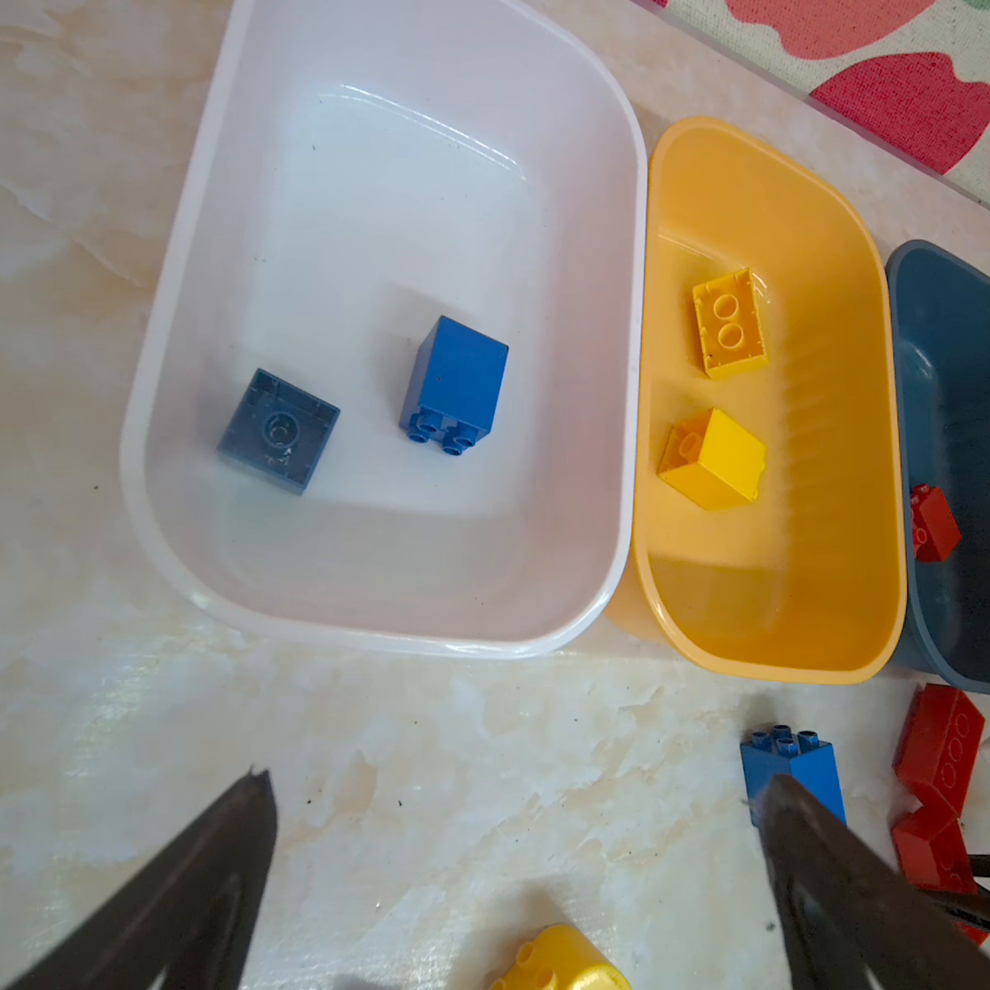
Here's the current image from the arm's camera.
Q1. In the picture, does the two-tube blue brick near x=778, y=751 sit to the left or to the right of the jaws of the gripper?
A1. right

Q2. Which side of the frame should the yellow brick near x=712, y=465 be slid toward to align with the gripper?
A2. left

Q3. To bring the two-tube blue brick near x=778, y=751 to the white tub near x=415, y=173, is the motion to the right or to the left in the image?
A3. left

